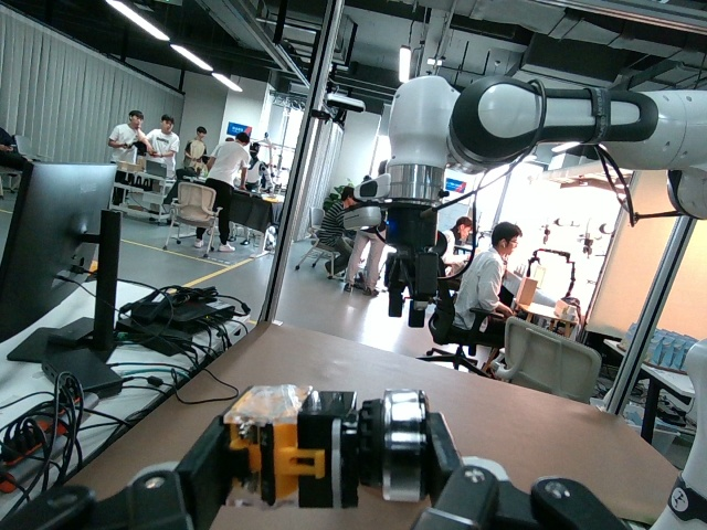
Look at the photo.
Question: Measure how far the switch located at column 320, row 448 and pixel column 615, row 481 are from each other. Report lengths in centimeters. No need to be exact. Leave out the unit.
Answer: 113

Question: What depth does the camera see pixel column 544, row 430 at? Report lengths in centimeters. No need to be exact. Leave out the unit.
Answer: 116

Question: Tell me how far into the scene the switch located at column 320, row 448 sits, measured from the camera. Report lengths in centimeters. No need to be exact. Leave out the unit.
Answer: 13

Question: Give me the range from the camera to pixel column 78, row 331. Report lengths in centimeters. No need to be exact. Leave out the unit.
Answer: 108

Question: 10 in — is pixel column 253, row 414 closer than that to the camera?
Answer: yes

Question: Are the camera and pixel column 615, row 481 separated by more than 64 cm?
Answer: yes

